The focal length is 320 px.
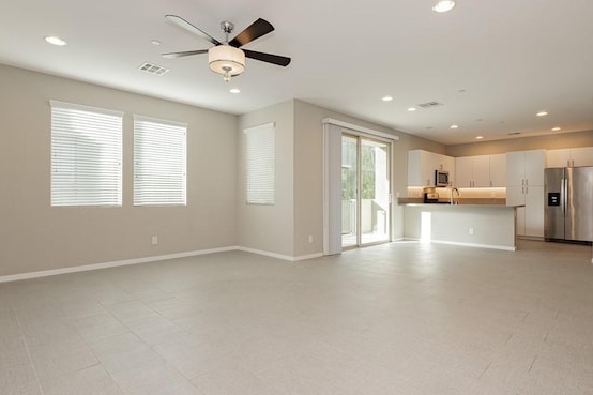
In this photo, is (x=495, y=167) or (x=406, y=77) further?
(x=495, y=167)

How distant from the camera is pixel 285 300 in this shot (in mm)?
3582

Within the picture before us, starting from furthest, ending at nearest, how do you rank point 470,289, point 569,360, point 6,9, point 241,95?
point 241,95 > point 470,289 > point 6,9 > point 569,360

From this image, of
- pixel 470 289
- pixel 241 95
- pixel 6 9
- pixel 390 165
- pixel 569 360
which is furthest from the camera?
pixel 390 165

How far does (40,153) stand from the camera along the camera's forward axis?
15.7ft

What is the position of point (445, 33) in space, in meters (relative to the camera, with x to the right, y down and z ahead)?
(1.56, -1.70, 3.34)

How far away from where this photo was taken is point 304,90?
17.4 ft

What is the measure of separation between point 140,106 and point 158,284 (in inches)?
126

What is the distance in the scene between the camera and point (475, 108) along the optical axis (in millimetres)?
6174

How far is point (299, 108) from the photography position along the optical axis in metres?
5.89

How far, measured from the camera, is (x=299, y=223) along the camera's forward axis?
585 cm

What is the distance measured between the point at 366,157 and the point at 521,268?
153 inches

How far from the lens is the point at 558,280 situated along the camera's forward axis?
4.21 metres

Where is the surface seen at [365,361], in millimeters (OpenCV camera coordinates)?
(481, 1135, 2208)

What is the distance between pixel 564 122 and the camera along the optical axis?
7155 millimetres

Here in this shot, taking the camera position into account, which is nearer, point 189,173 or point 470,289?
point 470,289

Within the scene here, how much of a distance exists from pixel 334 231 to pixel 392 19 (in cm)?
405

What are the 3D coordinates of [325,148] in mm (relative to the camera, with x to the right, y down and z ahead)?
(585, -958, 6343)

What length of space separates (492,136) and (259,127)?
6717 millimetres

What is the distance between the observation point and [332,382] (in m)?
1.96

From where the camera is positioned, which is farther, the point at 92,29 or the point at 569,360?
the point at 92,29

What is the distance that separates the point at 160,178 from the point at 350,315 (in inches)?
175

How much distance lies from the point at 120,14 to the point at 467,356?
416 centimetres
